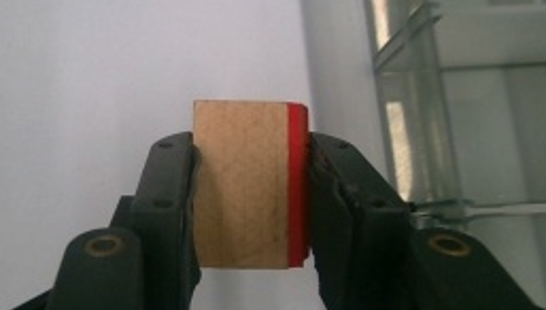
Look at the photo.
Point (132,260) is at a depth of 6.1 centimetres.
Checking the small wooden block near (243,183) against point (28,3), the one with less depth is the small wooden block near (243,183).
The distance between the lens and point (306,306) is 14.5 centimetres.
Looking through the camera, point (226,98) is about 14.9 centimetres away.
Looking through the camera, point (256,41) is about 15.4 centimetres away.
